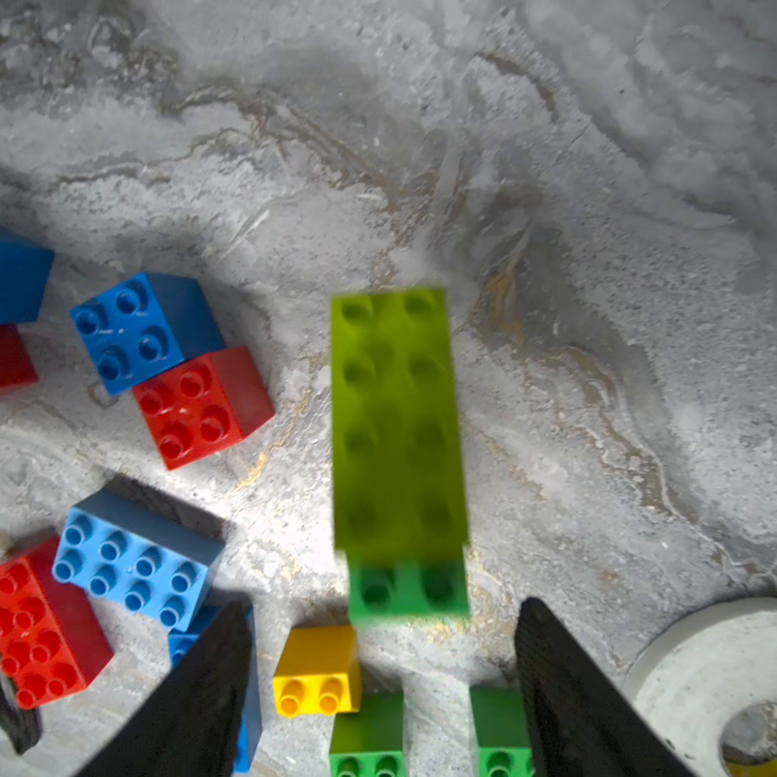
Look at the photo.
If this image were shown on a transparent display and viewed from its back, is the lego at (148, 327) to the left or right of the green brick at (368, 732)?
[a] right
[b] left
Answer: [a] right
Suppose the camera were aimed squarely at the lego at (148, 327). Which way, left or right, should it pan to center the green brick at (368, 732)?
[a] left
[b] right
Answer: [b] right
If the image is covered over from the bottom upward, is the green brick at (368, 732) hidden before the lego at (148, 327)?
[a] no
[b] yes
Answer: [b] yes
